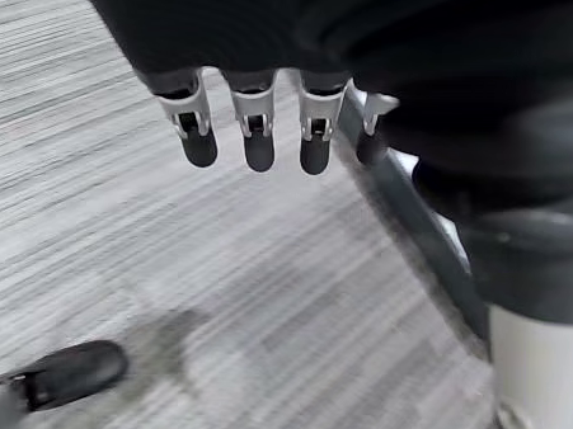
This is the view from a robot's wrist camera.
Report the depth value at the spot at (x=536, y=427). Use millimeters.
About 102 millimetres
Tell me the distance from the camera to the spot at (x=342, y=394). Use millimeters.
About 622 millimetres
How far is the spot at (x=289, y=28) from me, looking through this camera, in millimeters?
About 67 millimetres
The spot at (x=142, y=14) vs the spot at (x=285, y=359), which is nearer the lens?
The spot at (x=142, y=14)
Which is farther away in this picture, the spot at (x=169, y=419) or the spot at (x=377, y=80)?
The spot at (x=169, y=419)
